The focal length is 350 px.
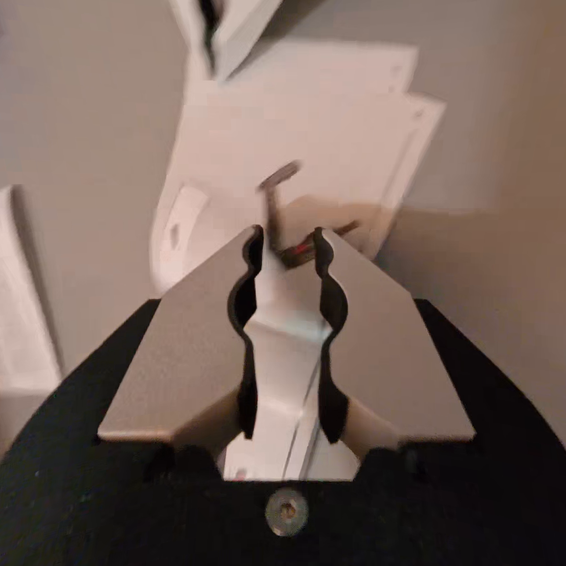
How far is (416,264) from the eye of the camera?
150 millimetres

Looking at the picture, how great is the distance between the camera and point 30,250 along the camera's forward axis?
231 millimetres

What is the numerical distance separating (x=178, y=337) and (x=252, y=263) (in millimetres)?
36

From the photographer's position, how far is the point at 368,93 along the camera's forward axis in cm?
14.4

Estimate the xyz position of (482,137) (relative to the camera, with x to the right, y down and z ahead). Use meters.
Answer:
(0.078, -0.057, 0.133)

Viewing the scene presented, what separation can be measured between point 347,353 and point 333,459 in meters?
0.123

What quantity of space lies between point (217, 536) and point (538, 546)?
45mm

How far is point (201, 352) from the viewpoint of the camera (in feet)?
0.266

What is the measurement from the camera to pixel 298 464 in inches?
7.37

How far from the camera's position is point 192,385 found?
0.074 metres

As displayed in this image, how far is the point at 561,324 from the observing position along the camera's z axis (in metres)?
0.134

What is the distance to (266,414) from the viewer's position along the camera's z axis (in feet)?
0.617

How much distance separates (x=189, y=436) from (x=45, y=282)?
216 mm

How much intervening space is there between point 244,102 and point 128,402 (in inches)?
5.58

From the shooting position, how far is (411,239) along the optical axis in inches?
5.85

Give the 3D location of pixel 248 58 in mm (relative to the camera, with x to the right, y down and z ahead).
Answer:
(-15, -104, 159)

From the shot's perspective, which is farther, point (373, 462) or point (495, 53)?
point (495, 53)

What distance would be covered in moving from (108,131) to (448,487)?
217 mm

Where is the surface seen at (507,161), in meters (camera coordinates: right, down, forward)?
(0.086, -0.047, 0.132)
